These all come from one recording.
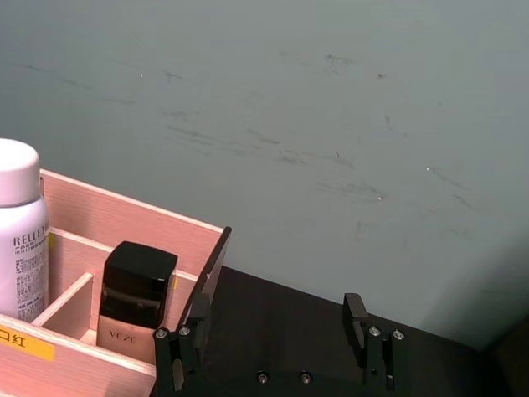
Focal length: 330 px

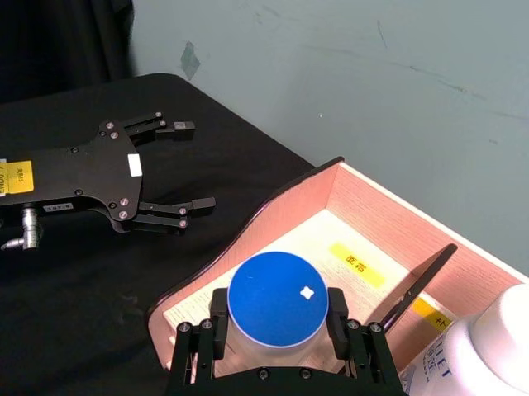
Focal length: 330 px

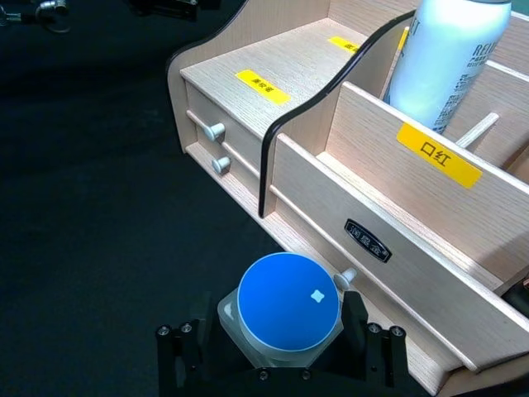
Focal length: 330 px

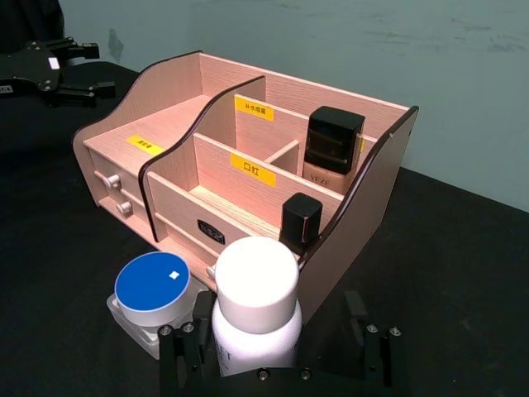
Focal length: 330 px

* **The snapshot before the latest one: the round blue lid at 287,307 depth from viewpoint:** 16.6 centimeters.
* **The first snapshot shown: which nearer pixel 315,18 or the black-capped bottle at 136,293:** The black-capped bottle at 136,293.
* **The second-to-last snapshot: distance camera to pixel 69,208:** 26.6 centimeters.
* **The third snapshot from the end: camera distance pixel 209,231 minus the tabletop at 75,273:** 5.9 centimeters.
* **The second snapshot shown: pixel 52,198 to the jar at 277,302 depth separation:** 6.4 centimeters.
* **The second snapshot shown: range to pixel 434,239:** 23.4 centimeters.
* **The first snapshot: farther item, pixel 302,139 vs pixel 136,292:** Pixel 302,139.
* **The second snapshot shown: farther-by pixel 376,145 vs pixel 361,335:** 27.0 centimeters.
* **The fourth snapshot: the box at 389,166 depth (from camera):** 27.8 centimeters.
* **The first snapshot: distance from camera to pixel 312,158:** 39.3 centimeters.
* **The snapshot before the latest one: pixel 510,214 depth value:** 16.7 centimeters.
